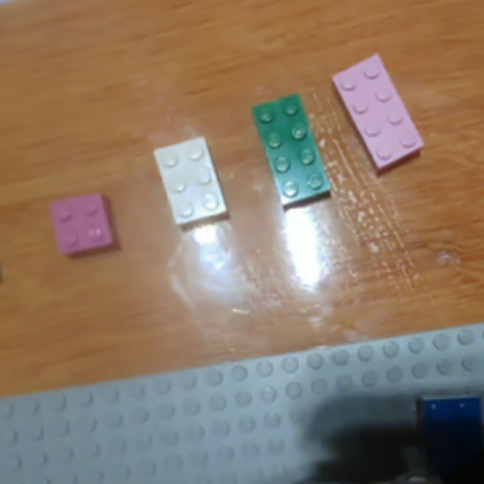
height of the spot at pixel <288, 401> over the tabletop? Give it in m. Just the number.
0.000

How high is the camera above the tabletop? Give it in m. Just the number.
0.233

